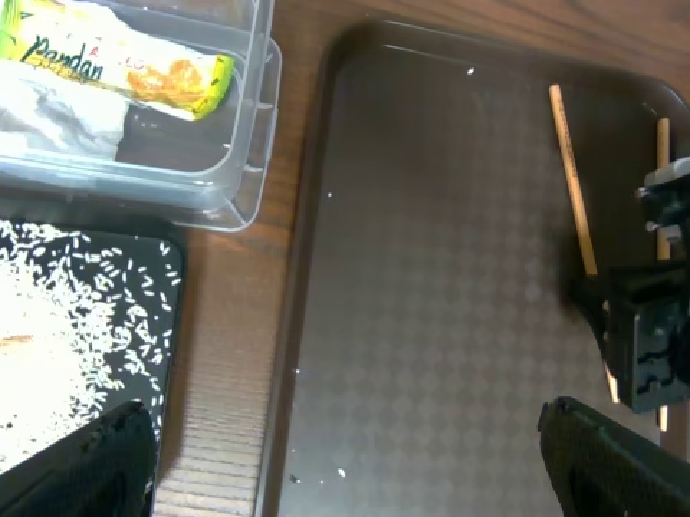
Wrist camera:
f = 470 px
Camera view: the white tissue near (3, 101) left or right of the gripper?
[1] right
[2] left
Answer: [2] left
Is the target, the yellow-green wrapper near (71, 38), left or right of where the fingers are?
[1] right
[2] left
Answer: [2] left
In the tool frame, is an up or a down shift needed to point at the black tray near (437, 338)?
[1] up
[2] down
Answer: [2] down
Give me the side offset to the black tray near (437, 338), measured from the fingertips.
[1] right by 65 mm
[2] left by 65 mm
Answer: [1] right by 65 mm
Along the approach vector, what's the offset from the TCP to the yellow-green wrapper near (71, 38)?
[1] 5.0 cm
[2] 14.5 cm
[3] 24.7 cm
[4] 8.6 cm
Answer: [3] 24.7 cm
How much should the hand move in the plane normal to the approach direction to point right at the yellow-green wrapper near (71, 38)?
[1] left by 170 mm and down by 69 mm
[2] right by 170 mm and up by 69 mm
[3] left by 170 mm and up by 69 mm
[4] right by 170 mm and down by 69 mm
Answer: [3] left by 170 mm and up by 69 mm
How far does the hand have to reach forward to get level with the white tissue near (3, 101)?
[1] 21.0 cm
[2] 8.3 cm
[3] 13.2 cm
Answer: [1] 21.0 cm
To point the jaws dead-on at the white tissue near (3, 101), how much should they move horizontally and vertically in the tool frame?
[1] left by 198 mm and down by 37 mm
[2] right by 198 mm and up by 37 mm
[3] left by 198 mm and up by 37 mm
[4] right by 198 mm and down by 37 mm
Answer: [3] left by 198 mm and up by 37 mm
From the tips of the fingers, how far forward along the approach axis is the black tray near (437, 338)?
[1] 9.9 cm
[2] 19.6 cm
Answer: [2] 19.6 cm
